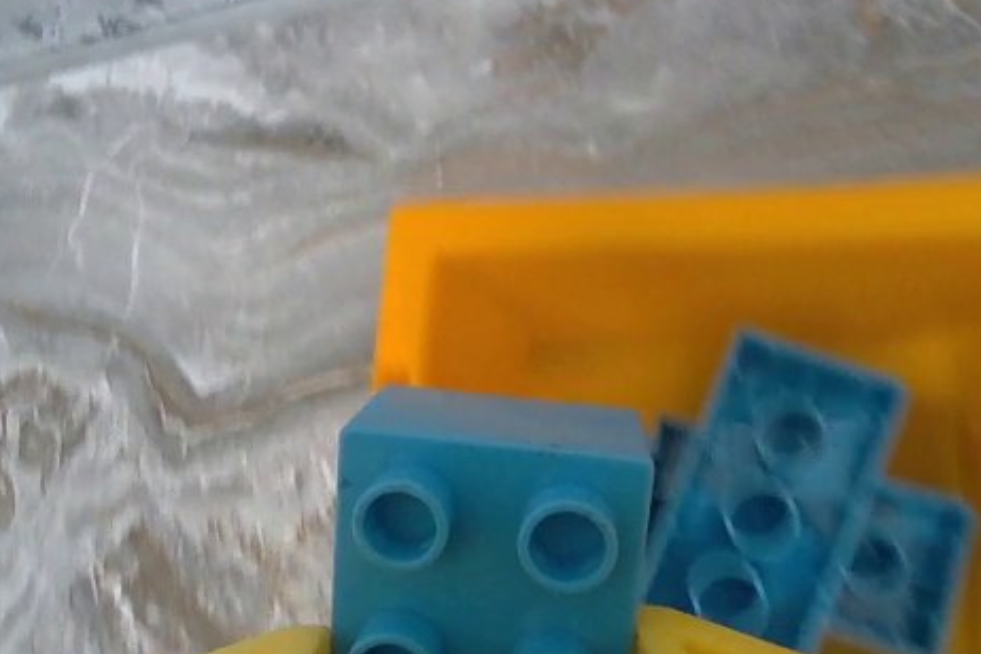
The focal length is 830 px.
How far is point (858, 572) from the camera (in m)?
0.160
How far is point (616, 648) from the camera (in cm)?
8.5
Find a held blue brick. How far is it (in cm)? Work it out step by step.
Location: (497, 650)
Edge pixels: (331, 618), (632, 631)
Size in the image = √((632 - 331)² + (631 - 618)²) = 301 px
True size ≈ 3.1 cm
Depth = focal length × true size / size in the image = 830 × 3.1 / 301 = 8.5 cm
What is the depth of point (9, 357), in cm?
27.6
